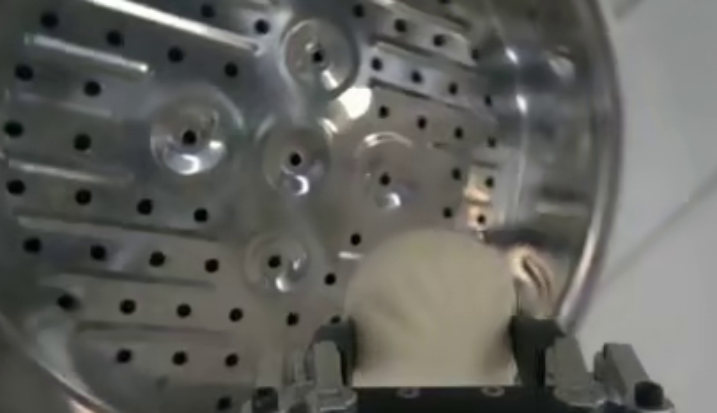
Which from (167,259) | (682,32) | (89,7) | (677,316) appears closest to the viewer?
(89,7)

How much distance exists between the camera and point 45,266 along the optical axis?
25.9cm

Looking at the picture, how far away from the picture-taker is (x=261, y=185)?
289 mm

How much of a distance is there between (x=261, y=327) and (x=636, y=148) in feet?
1.501

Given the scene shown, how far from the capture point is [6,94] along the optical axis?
0.786ft

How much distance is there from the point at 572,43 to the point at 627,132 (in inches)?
13.37

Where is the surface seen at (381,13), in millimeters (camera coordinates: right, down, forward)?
(12, -99, 299)

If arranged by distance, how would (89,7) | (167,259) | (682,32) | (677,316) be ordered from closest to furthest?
(89,7)
(167,259)
(677,316)
(682,32)

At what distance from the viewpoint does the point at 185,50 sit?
264mm

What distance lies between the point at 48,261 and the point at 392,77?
7.14 inches

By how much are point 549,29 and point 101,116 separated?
214 millimetres

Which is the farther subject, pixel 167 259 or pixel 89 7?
pixel 167 259

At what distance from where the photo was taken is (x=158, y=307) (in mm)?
282

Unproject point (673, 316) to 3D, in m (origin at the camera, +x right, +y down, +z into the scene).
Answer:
(0.290, 0.101, 0.512)

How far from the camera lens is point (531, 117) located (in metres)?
0.323

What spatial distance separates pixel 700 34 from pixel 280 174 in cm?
54.0

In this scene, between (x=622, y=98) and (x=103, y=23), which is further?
(x=622, y=98)

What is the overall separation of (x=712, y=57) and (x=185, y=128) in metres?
0.598

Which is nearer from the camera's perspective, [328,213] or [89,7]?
[89,7]

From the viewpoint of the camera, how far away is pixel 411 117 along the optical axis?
31.4 centimetres

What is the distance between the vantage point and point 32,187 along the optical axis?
25.1cm

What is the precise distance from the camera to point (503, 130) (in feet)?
1.092

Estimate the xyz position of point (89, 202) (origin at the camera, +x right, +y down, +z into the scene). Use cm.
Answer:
(-11.5, -0.2, 26.2)
